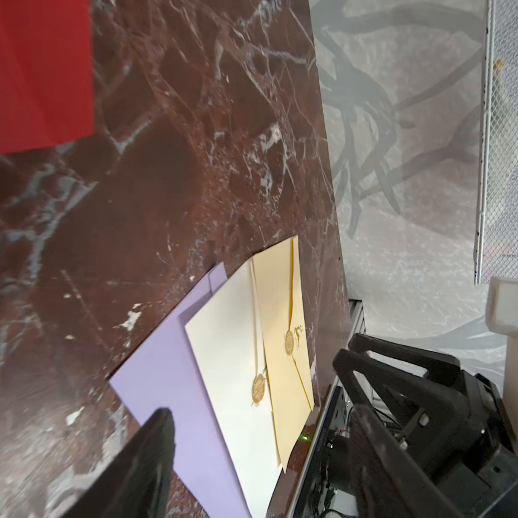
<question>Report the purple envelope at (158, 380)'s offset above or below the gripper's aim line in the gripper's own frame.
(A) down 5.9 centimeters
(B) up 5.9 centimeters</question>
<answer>A</answer>
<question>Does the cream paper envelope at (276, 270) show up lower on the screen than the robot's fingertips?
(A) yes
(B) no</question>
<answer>B</answer>
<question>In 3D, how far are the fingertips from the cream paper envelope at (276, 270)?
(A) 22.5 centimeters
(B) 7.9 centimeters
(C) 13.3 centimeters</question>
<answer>A</answer>
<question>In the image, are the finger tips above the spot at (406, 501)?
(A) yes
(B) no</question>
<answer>A</answer>
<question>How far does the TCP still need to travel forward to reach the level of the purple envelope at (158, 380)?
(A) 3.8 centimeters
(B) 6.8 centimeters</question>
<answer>B</answer>
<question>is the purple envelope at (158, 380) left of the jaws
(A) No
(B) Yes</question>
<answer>B</answer>
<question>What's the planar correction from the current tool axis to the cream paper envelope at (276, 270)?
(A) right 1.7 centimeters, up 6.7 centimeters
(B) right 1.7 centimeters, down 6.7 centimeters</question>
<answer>B</answer>
